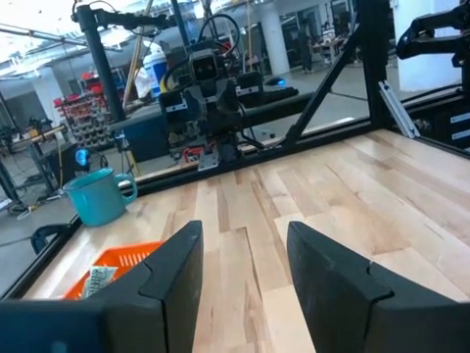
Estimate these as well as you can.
**Question:** How far does the TCP still need to travel forward to reach the level of the basket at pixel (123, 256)? A rough figure will do.
**Answer:** 22 cm

**Question:** To aim straight at the basket, how far up or down in the gripper's own frame should the gripper travel? A rough figure will do.
**Answer:** down 16 cm

**Question:** Looking at the image, is the basket situated on the gripper's left or right?
**Answer:** left

